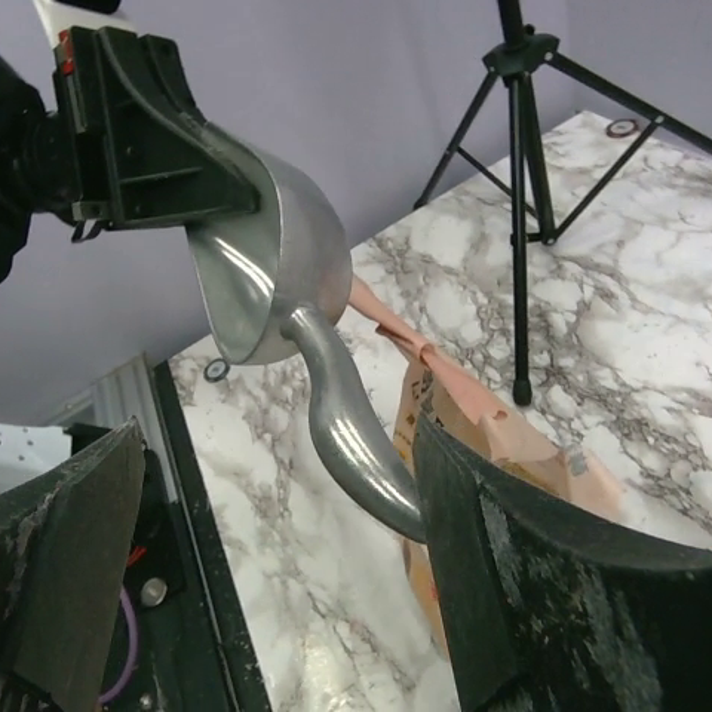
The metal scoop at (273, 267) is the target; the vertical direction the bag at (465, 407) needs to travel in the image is up.
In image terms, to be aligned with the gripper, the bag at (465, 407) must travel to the left.
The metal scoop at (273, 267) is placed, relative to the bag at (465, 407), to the left in this shot.
